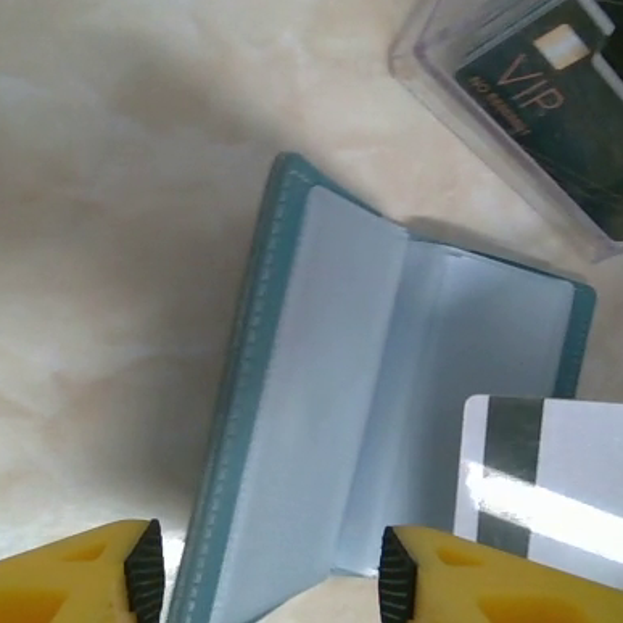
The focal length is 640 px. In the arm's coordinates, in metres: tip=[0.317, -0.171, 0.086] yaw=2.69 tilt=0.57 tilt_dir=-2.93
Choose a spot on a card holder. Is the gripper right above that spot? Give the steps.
Card holder: at (372, 325)
Spot straight below the gripper: (195, 480)
Offset right in the image ≈ 0.054 m
Offset up in the image ≈ 0.025 m
Image right, in the arm's axes = (cos(yaw), sin(yaw)) = (cos(2.69), sin(2.69)) = (-0.900, 0.436)
Image up, in the arm's axes = (-sin(yaw), cos(yaw)) = (-0.436, -0.900)
Move = offset right × image right + offset up × image up = 0.054 × (-0.900, 0.436) + 0.025 × (-0.436, -0.900) = (-0.059, 0.001) m
Target = tip + move = (0.317, -0.171) + (-0.059, 0.001) = (0.258, -0.170) m
Distance to move = √((-0.059)² + 0.001²) = 0.059 m
Lined up (within 0.02 m)? 0.059 ≥ 0.02, so no
